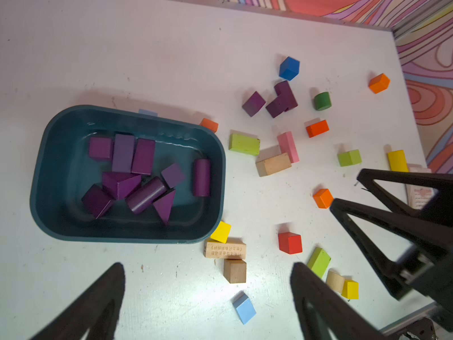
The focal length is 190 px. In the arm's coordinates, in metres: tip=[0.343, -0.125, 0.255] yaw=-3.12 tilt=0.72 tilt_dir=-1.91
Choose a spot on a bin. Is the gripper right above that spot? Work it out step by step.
Bin: at (128, 238)
Going straight down, the gripper lands at: (166, 228)
Error right in the image ≈ -0.051 m
Error up in the image ≈ -0.006 m
Image right, in the arm's axes = (cos(yaw), sin(yaw)) = (cos(-3.12), sin(-3.12)) = (-1.000, -0.022)
Image up, in the arm's axes = (-sin(yaw), cos(yaw)) = (0.022, -1.000)
Move = error right × image right + error up × image up = -0.051 × (-1.000, -0.022) + (-0.006) × (0.022, -1.000) = (0.051, 0.007) m
New position = tip + move = (0.343, -0.125) + (0.051, 0.007) = (0.394, -0.118) m
Length of the move = √(0.051² + 0.007²) = 0.051 m
Lined up (within 0.02 m)? 0.051 ≥ 0.02, so no
